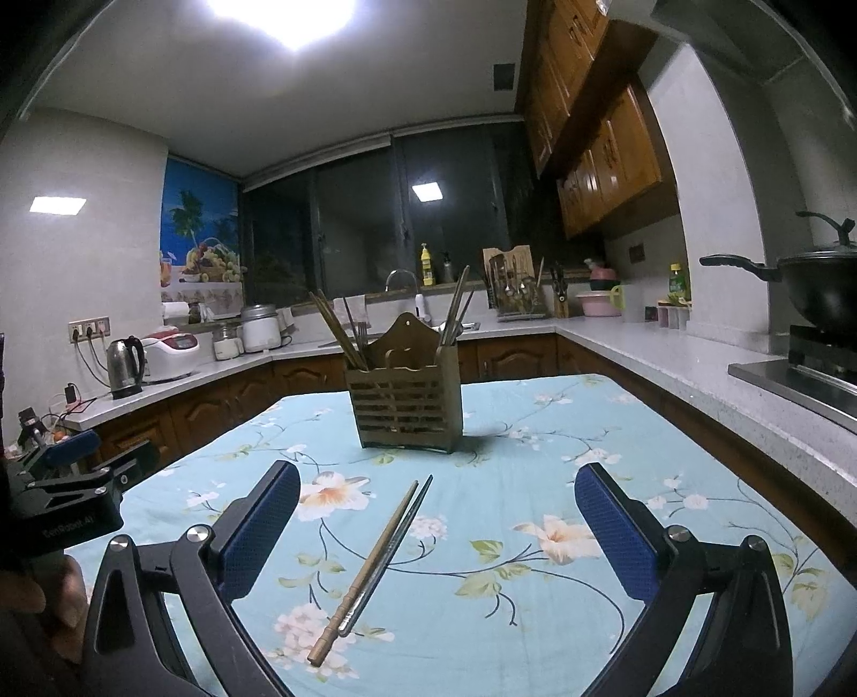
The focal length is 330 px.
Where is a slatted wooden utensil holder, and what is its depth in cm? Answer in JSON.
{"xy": [406, 402], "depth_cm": 43.6}
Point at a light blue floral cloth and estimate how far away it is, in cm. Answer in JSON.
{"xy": [498, 596], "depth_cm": 18.2}
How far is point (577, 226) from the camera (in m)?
1.589
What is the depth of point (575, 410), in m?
0.505
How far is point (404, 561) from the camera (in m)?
0.230
